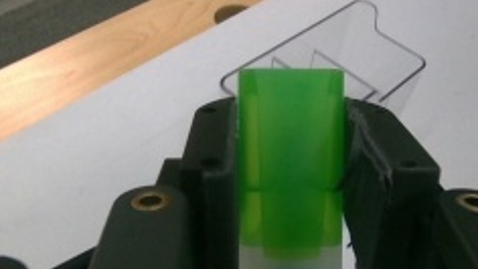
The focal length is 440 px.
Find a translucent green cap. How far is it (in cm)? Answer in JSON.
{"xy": [290, 100], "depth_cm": 10.1}
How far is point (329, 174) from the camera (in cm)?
10.3
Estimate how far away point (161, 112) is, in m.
0.355
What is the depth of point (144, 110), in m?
0.356
